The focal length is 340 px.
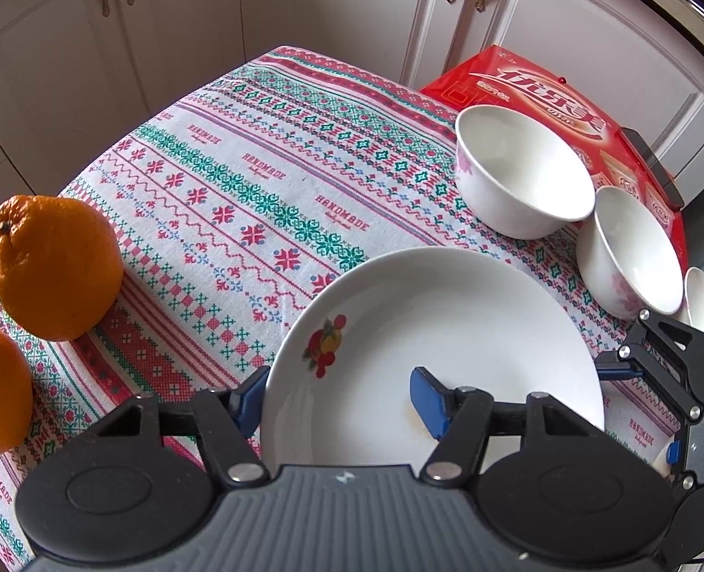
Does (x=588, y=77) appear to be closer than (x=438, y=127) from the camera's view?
No

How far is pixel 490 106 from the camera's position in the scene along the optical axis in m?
0.21

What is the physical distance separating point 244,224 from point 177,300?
64 millimetres

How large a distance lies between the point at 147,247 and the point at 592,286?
30.6cm

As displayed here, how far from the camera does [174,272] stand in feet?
0.60

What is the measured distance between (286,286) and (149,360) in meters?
0.09

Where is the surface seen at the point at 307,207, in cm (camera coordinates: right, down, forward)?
(-2.9, -5.1, 21.5)

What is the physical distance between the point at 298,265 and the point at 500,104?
12.63 inches

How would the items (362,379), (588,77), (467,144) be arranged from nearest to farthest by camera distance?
1. (362,379)
2. (467,144)
3. (588,77)

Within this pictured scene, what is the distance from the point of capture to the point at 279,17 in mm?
699

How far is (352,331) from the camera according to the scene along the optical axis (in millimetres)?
155

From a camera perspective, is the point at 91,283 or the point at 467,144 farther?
the point at 467,144

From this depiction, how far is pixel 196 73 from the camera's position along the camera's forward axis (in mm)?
755

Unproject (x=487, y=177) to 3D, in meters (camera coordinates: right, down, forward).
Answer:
(0.077, -0.062, 0.175)

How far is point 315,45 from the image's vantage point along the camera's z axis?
2.417 ft

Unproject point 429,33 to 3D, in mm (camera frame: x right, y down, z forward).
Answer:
(170, -546, 563)

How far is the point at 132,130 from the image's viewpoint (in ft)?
2.25

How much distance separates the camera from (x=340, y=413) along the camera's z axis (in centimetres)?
14.3

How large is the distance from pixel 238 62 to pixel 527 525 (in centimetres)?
118.4

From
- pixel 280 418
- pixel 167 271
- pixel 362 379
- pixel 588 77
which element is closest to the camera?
pixel 280 418

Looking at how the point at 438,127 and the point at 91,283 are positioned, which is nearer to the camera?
the point at 91,283

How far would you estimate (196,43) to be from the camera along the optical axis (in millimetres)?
675

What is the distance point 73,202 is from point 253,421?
0.14m
